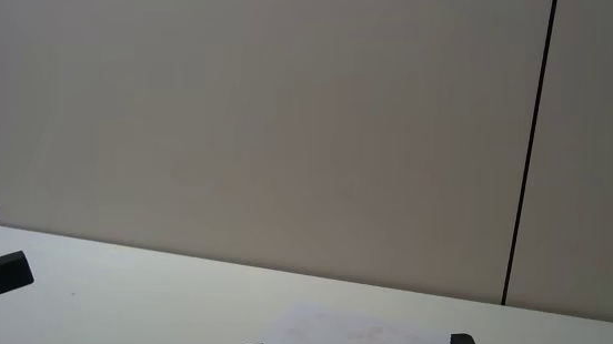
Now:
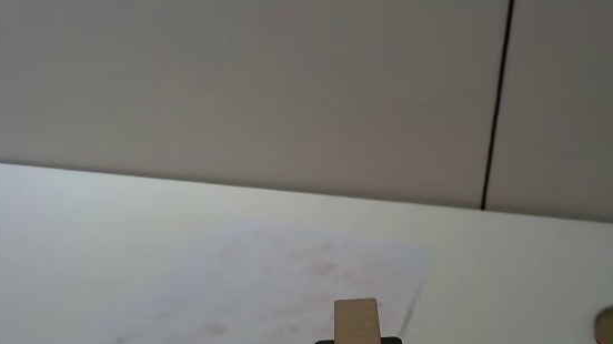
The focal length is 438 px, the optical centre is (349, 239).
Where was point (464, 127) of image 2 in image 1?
[489, 236]
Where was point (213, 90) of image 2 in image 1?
[282, 194]
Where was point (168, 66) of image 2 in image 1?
[246, 172]
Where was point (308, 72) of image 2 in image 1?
[363, 186]
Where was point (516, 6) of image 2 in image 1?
[532, 151]
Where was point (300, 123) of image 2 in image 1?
[353, 225]
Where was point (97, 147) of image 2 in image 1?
[171, 231]
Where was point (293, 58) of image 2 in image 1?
[353, 174]
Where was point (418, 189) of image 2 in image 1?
[448, 284]
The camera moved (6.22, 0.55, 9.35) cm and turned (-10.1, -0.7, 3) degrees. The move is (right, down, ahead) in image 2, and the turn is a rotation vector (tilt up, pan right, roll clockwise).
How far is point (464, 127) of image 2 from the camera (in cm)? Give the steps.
Match in image 1: (489, 236)
Lens distortion: small
Without the rotation = (489, 236) rotated by (10.1, 0.7, -3) degrees = (495, 150)
Parallax in x = 495 - 464 = 31 px
Pixels from centre = 495 - 349 = 146 px
Depth = (focal length * move right - pixels from centre * move ahead) / parallax = (438 * 6.22 - 146 * 9.35) / 31 = (2724.36 - 1365.1) / 31 = 1359.26 / 31 = 43.8 cm
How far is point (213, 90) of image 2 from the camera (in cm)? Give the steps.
Match in image 1: (282, 194)
Lens distortion: small
Without the rotation = (282, 194) rotated by (10.1, 0.7, -3) degrees = (281, 117)
Parallax in x = 281 - 213 = 68 px
Pixels from centre = 281 - 349 = -68 px
Depth = (focal length * move right - pixels from centre * move ahead) / parallax = (438 * 6.22 - (-68) * 9.35) / 68 = (2724.36 - (-635.8)) / 68 = 3360.16 / 68 = 49.4 cm
